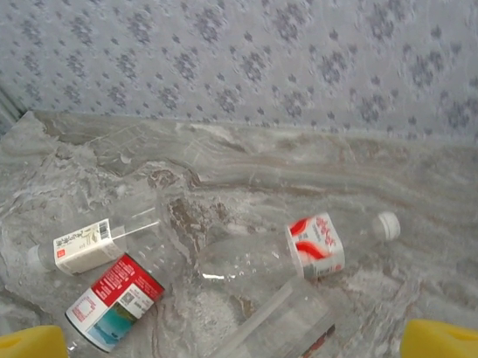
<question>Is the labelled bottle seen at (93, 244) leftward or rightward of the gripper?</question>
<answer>Left</answer>
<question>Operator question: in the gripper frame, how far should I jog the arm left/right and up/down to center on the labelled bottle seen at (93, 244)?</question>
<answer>Left by 17.5 centimeters, down by 15.4 centimeters</answer>
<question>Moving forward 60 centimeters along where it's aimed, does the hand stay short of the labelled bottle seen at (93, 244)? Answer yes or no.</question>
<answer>No</answer>
